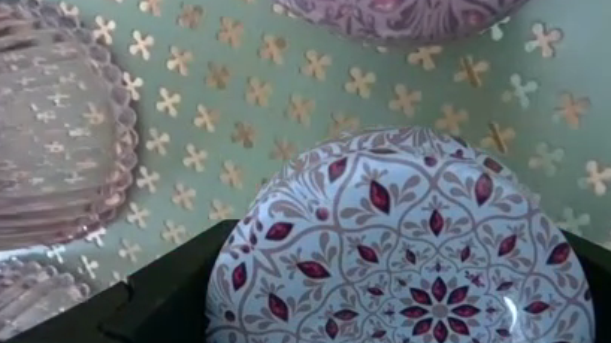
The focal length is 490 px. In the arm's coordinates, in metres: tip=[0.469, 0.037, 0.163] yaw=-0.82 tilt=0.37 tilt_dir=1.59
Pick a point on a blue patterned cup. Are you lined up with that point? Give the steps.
Blue patterned cup: at (402, 287)
Spot straight below the gripper: (388, 243)
Error right in the image ≈ 0.010 m
Error up in the image ≈ 0.003 m
Image right, in the arm's axes = (cos(yaw), sin(yaw)) = (cos(-0.82), sin(-0.82)) = (0.682, -0.731)
Image up, in the arm's axes = (-sin(yaw), cos(yaw)) = (0.731, 0.682)
Move = error right * image right + error up * image up = 0.010 * (0.682, -0.731) + 0.003 * (0.731, 0.682) = (0.009, -0.005) m
New position = tip + move = (0.469, 0.037) + (0.009, -0.005) = (0.478, 0.032) m
Distance to move = sqrt(0.009^2 + (-0.005)^2) = 0.010 m
Lined up (within 0.02 m)? 0.010 < 0.02, so yes
